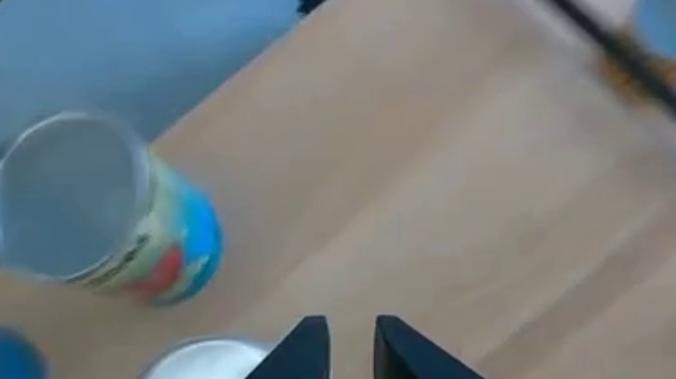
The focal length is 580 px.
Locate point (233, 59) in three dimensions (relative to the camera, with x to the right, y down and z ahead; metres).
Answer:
(-0.260, -0.317, 1.441)

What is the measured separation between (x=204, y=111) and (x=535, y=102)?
17.1cm

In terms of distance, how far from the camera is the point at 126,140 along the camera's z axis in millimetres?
214

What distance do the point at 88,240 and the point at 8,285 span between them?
0.14 metres

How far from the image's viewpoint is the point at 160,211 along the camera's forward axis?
0.711 ft

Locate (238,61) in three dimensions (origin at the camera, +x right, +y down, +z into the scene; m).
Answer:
(-0.246, -0.311, 1.437)

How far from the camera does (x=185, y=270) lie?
0.846 feet

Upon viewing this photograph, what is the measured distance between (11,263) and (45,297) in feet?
0.34

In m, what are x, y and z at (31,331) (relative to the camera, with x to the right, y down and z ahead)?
(-0.163, 0.075, 0.289)

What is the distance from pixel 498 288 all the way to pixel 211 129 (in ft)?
0.55

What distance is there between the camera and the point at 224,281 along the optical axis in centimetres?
28.9

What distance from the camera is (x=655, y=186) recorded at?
282 mm

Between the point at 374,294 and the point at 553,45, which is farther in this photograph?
the point at 553,45

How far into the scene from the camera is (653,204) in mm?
280

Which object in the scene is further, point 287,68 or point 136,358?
point 287,68

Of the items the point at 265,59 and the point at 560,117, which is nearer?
the point at 560,117

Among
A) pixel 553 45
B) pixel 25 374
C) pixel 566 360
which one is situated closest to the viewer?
pixel 25 374

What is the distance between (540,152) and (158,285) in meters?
0.19

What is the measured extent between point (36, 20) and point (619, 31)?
1525 mm

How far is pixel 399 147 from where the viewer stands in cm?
30.0

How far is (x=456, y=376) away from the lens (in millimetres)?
78

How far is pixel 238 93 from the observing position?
0.32 m

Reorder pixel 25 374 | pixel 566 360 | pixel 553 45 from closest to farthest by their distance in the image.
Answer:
1. pixel 25 374
2. pixel 553 45
3. pixel 566 360
